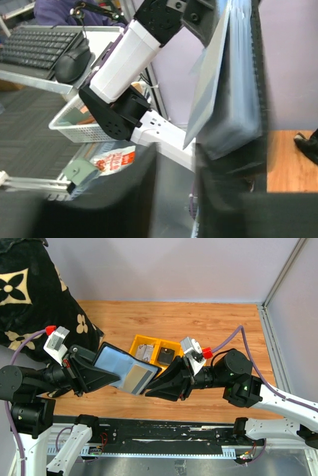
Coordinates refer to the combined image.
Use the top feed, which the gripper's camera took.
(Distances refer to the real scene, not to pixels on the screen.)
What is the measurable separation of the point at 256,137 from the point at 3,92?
447.3cm

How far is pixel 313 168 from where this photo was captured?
0.607 meters

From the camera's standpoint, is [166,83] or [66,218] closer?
[66,218]

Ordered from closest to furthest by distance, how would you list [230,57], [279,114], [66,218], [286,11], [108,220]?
1. [66,218]
2. [108,220]
3. [230,57]
4. [286,11]
5. [279,114]

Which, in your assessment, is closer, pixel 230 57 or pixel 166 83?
pixel 230 57

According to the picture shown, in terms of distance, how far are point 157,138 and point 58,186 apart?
1.407 feet

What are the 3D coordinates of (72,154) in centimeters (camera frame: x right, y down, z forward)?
(-72.8, 29.9, 229.7)

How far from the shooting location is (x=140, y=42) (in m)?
0.376

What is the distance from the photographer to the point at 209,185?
95 millimetres

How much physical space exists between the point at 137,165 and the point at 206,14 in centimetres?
15.2

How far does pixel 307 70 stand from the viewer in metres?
0.634

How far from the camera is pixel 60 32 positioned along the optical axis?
65.9 centimetres

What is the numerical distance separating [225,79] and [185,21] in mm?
134

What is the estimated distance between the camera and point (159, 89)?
0.818 m

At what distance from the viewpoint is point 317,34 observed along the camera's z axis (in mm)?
574

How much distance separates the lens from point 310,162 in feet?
2.041

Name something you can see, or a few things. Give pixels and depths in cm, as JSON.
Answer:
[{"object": "holder", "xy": [240, 93], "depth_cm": 9.6}, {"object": "grey card", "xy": [208, 75], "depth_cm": 11.5}]

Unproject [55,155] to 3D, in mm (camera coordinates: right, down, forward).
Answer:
(-883, 314, 2340)
